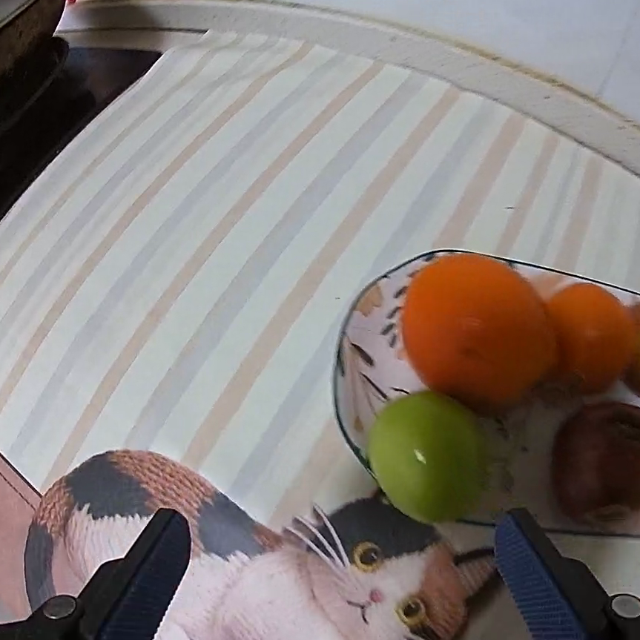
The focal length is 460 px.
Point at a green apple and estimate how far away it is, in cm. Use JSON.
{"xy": [425, 439], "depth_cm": 18.9}
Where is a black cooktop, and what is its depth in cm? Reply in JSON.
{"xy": [9, 161], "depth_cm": 33.6}
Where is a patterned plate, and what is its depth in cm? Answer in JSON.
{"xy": [371, 371], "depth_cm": 25.2}
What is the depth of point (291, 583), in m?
0.23
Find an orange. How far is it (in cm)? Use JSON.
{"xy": [478, 338], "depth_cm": 19.2}
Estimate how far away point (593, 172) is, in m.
0.32
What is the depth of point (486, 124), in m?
0.33
